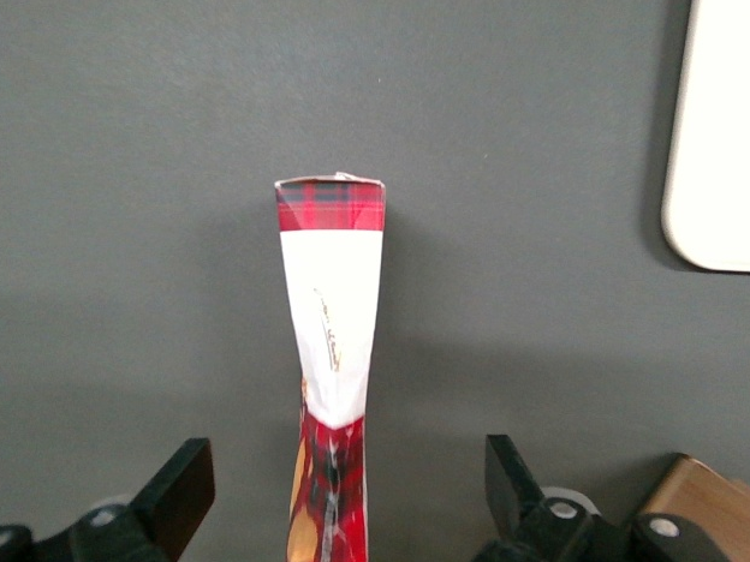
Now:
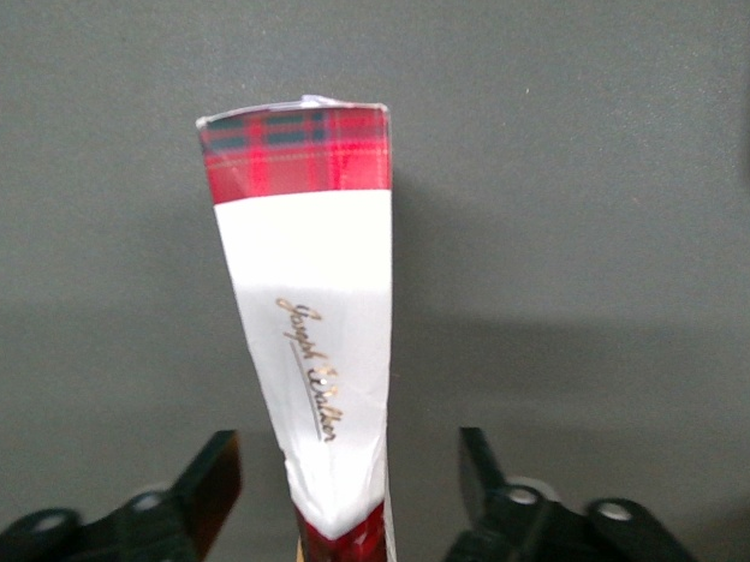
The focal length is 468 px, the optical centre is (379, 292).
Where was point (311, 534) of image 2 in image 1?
[320, 428]
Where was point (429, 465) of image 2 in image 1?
[395, 423]
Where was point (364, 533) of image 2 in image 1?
[351, 430]
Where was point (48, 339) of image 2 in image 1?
[118, 307]
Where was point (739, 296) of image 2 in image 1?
[628, 314]
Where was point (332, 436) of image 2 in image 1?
[338, 368]
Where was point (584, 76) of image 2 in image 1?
[526, 149]
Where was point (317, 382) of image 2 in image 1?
[332, 336]
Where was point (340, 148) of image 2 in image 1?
[356, 206]
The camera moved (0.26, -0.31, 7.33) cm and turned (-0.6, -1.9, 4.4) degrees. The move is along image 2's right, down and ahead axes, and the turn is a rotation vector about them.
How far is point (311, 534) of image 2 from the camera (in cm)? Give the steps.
Match in image 1: (320, 428)
Lens distortion: small
With the camera's turn undone = (320, 428) rotated by (0.6, 1.9, -4.4) degrees = (346, 426)
Parallax in y = 426 − 534 = -108 px
Pixels from centre = 426 − 292 = 134 px
Depth = (focal length × move down − pixels from centre × move ahead) ÷ parallax = (468 × (-0.31) − 134 × 7.33) ÷ (-108) = (-145.08 − 982.22) ÷ (-108) = -1127.3 ÷ (-108) = 10.4 cm
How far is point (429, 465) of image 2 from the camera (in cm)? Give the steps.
Match in image 1: (395, 423)
Lens distortion: small
With the camera's turn undone = (395, 423) rotated by (0.6, 1.9, -4.4) degrees = (420, 416)
Parallax in y = 416 − 465 = -49 px
Pixels from centre = 416 − 292 = 124 px
Depth = (focal length × move down − pixels from centre × move ahead) ÷ parallax = (468 × (-0.31) − 124 × 7.33) ÷ (-49) = (-145.08 − 908.92) ÷ (-49) = -1054 ÷ (-49) = 21.5 cm
